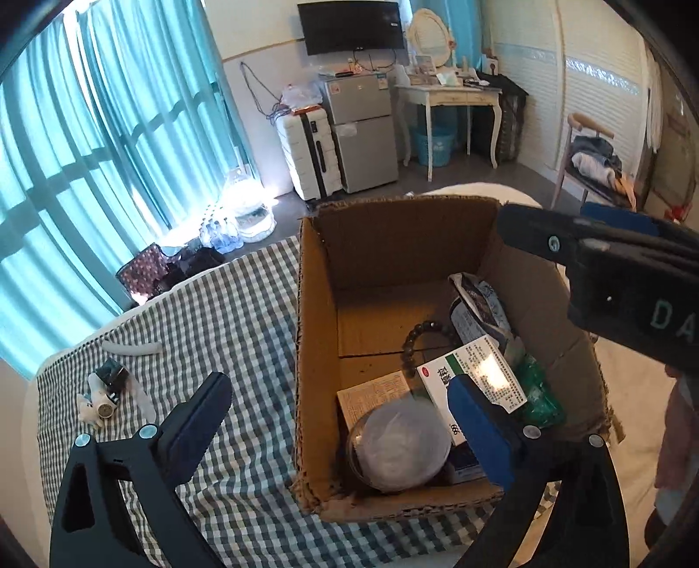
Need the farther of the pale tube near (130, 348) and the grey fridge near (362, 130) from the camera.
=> The grey fridge is the farther one.
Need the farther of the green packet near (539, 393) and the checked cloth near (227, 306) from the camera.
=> The checked cloth is the farther one.
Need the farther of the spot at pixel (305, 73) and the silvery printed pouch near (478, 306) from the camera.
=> The spot at pixel (305, 73) is the farther one.
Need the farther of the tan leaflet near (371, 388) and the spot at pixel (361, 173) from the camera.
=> The spot at pixel (361, 173) is the farther one.
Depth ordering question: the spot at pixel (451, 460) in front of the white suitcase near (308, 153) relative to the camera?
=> Yes
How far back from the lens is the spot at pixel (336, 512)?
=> 110 mm.
